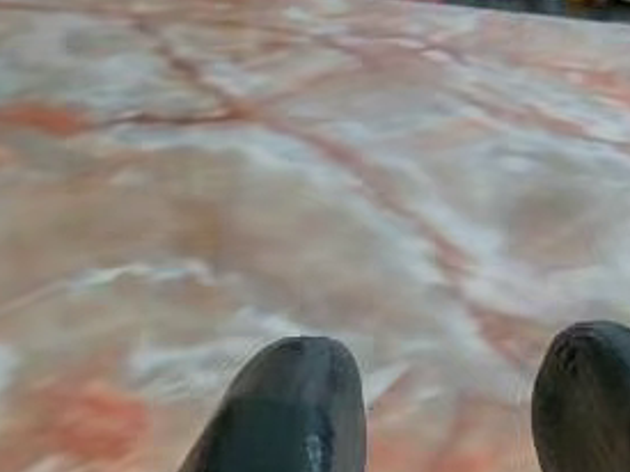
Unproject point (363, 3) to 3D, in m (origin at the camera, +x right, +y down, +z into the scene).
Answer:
(0.047, -0.220, 0.899)

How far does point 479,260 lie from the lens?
0.469 meters

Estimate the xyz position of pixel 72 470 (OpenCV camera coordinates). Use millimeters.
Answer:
(-81, 79, 315)

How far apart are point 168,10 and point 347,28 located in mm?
154

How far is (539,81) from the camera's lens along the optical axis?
0.747 metres

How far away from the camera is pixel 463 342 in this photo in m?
0.402

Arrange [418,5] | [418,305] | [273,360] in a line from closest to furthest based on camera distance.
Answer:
1. [273,360]
2. [418,305]
3. [418,5]

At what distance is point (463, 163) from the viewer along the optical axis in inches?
22.76

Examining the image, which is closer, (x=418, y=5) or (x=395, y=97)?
(x=395, y=97)

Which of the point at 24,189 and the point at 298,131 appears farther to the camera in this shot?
the point at 298,131

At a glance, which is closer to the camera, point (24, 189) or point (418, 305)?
point (418, 305)

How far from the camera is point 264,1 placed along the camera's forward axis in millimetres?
874

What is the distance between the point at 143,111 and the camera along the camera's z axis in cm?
60.4

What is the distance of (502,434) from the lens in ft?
1.150

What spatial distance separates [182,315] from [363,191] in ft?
0.529

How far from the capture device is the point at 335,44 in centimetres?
77.8

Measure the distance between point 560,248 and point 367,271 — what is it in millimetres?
113

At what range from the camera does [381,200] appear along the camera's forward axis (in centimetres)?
52.1

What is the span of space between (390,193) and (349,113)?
0.124 meters

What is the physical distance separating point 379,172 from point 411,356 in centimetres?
18.4

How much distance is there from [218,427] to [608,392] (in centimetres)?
3.6

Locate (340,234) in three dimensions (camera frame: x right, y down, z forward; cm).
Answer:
(1.4, 0.0, 48.1)

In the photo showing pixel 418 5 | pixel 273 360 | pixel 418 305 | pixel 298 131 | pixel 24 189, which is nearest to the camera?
pixel 273 360
